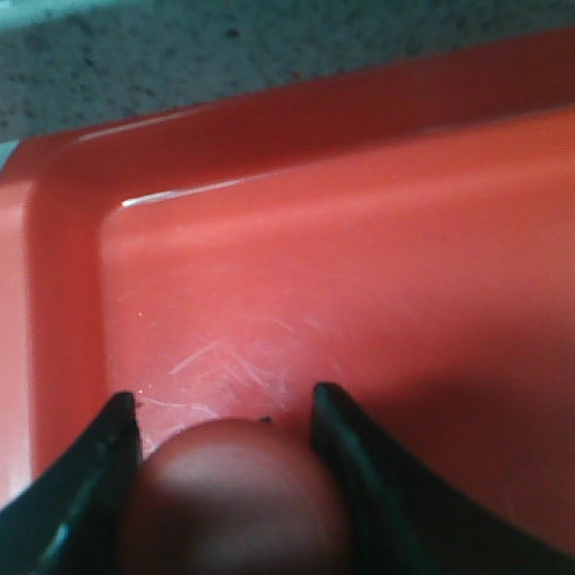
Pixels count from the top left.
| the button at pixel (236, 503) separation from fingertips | 2.4 centimetres. |
